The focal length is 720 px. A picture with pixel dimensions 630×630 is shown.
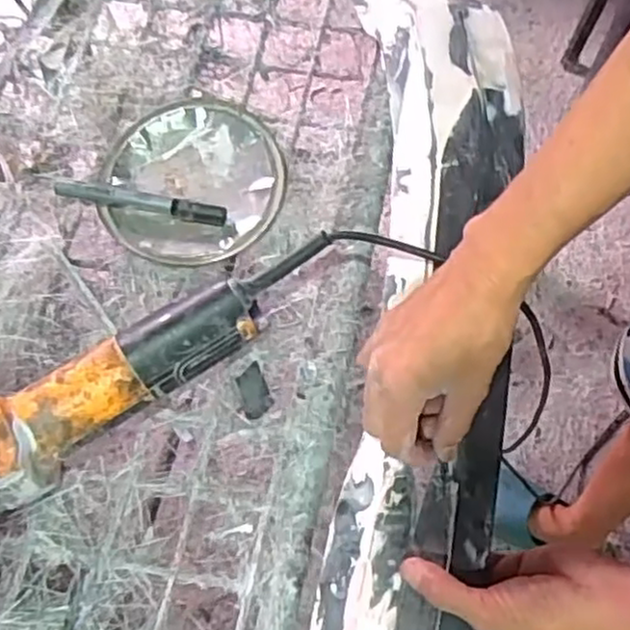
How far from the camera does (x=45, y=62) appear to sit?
0.684 m

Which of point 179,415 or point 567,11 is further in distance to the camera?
point 567,11

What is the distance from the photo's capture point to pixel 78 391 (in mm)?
505

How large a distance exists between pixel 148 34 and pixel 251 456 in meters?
0.414

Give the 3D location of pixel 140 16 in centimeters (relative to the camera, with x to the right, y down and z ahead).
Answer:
(-16.5, -28.4, 70.8)

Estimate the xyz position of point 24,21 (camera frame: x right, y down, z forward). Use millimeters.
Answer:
(-272, -276, 710)

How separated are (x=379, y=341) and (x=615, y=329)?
3.554 feet

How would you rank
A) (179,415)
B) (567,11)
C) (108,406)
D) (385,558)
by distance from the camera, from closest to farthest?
(385,558) < (108,406) < (179,415) < (567,11)

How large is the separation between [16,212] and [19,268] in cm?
5.4

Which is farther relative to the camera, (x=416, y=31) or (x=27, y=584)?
(x=416, y=31)

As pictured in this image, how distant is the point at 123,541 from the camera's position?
0.529m

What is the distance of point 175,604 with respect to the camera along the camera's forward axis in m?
0.511

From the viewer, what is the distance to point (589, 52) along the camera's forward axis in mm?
1735

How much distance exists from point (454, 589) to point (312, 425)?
0.161 m

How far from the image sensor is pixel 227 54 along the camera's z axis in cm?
68.1

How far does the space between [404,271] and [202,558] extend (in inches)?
9.87

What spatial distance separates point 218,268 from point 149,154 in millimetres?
125

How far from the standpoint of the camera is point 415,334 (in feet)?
1.335

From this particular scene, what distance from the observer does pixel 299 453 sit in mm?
528

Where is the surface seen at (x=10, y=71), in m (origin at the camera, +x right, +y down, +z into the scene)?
(-0.275, -0.221, 0.687)

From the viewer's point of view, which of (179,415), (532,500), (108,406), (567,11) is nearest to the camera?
(108,406)

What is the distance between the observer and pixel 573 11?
5.613ft

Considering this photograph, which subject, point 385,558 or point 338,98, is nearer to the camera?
point 385,558
